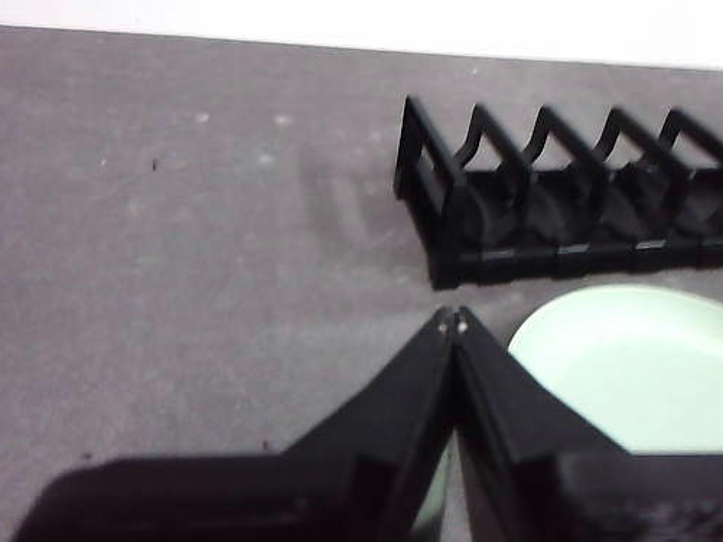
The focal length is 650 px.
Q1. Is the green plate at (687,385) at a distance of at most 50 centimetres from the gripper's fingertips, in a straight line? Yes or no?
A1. yes

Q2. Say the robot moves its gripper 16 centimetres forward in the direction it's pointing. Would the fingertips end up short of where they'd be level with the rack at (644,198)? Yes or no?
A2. yes

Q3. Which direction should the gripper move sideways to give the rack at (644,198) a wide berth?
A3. left

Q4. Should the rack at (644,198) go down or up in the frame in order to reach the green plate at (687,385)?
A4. down

